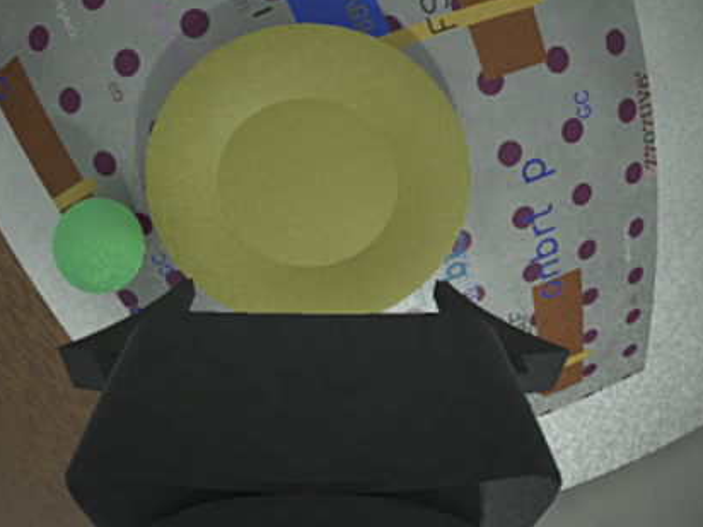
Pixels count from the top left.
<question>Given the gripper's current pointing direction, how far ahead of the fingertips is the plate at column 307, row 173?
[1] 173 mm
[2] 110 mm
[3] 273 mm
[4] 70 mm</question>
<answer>[2]</answer>
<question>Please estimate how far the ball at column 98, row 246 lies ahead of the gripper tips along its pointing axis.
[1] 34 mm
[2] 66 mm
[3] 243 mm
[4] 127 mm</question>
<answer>[2]</answer>
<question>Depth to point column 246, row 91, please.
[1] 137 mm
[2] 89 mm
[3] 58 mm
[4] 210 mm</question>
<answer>[4]</answer>
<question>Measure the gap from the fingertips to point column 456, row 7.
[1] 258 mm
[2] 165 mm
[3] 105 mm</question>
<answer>[2]</answer>
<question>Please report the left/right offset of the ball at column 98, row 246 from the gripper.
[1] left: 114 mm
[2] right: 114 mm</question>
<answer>[1]</answer>
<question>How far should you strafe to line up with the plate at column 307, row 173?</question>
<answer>left: 4 mm</answer>
